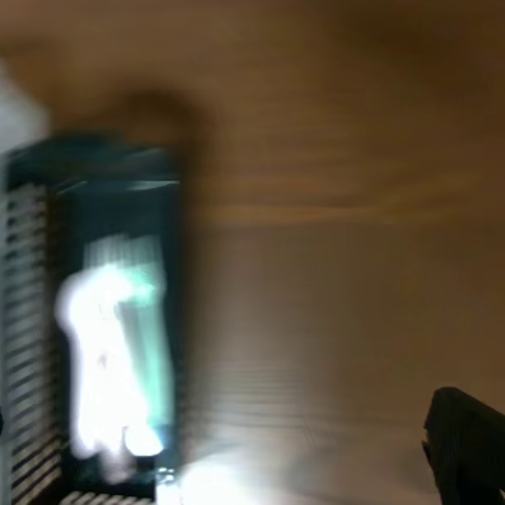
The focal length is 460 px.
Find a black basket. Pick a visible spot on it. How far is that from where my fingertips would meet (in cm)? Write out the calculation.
Where the fingertips would meet: pixel (207, 417), depth: about 9.5 cm
Black basket: pixel (90, 184), depth: about 39.0 cm
Ahead = object depth - fingertip depth = 39.0 - 9.5 = 29.5 cm
Right of the fingertips: about -10.1 cm
Down from the fingertips: about -9.1 cm
Straight-line distance = sqrt(ahead^2 + right^2 + down^2) = sqrt(29.5^2 + (-10.1)^2 + (-9.1)^2) = 32.5 cm
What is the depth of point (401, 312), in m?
0.365
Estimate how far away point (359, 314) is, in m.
0.369
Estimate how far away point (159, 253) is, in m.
0.385
